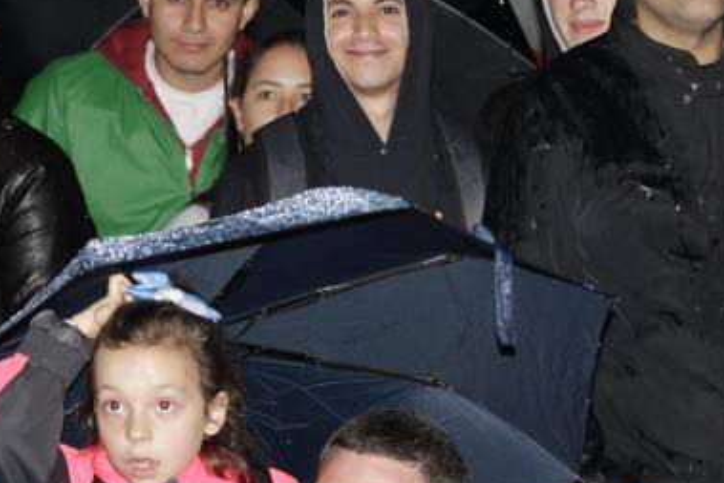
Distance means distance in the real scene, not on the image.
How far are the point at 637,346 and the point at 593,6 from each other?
6.45 ft

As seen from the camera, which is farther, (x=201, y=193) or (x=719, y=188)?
(x=201, y=193)

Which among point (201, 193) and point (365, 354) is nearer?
point (365, 354)

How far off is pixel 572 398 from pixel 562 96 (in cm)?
73

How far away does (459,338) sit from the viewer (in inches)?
166

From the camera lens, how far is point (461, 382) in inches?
169

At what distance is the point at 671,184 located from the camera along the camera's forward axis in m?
4.51

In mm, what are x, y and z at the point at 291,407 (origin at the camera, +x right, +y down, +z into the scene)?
(-157, 369, 4436)

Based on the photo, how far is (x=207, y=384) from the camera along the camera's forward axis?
4054 mm

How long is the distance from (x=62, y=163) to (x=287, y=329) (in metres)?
1.17

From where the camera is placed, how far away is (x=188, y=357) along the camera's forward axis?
3997mm

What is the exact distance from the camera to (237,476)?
13.6 ft

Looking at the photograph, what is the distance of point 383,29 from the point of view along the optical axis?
221 inches

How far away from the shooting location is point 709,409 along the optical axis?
4.45 meters

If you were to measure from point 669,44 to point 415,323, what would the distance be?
99 cm

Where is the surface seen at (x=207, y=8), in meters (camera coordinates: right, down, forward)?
(-0.49, -0.74, 6.39)

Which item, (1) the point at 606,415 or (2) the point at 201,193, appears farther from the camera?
(2) the point at 201,193

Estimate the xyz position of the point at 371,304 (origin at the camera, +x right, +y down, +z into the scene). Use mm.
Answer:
(20, 129, 4084)

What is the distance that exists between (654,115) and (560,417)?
0.74m

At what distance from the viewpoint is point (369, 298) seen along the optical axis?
4.07 m

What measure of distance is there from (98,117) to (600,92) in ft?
7.15
